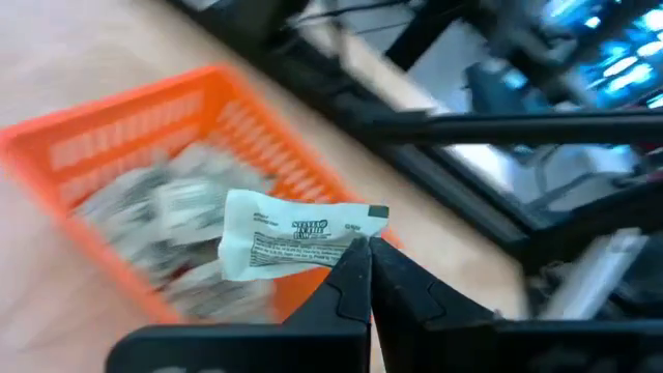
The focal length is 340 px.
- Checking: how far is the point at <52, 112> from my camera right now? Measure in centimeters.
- It's about 18.7cm away.
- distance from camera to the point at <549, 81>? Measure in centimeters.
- It's about 76.8cm away.
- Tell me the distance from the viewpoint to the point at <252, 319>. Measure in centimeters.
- Depth: 17.5cm.
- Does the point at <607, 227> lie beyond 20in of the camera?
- nope
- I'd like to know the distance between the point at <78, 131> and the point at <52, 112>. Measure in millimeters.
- Best guess: 75mm.
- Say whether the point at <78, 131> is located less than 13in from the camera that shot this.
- yep
